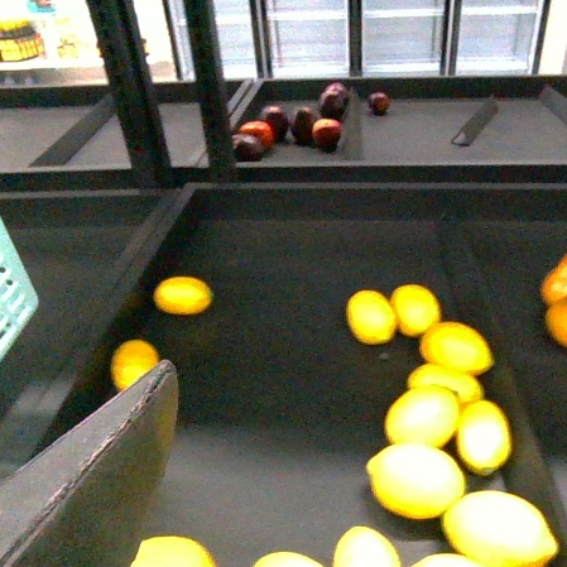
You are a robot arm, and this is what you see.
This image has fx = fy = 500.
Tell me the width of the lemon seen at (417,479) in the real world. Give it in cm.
Close to 8.0 cm.

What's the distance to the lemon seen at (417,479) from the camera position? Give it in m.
0.462 m or so.

